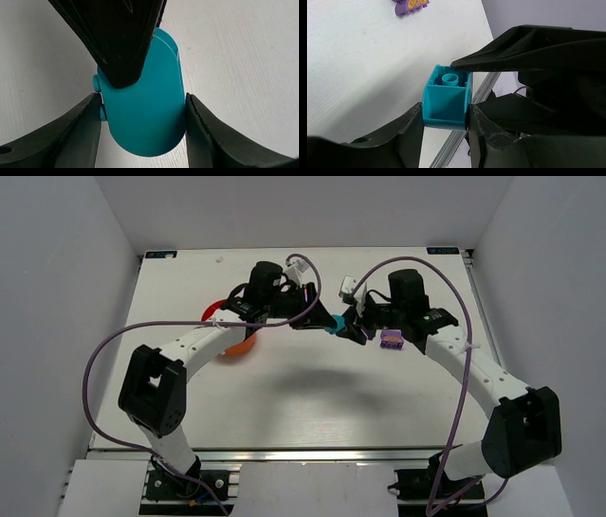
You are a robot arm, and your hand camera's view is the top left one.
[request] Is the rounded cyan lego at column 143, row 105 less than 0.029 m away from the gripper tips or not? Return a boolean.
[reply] True
